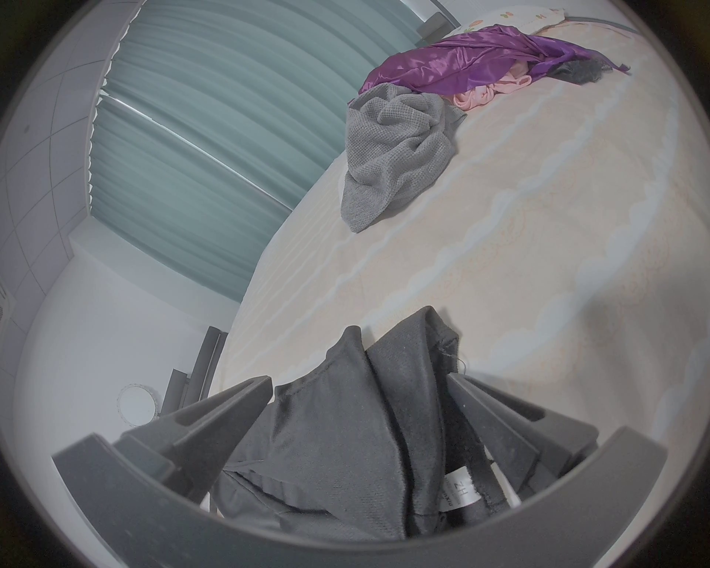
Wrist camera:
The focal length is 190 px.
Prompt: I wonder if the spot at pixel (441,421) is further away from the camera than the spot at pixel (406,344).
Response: No.

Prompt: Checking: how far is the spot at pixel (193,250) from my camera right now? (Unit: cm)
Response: Looks like 171.7 centimeters.

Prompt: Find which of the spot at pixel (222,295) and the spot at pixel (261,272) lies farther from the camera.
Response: The spot at pixel (222,295) lies farther out.

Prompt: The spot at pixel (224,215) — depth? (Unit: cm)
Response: 147.8 centimeters from the camera.

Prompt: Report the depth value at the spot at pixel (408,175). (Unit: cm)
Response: Roughly 17.7 centimeters.

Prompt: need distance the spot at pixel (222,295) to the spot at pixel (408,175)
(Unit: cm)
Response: Roughly 279.9 centimeters in a straight line.

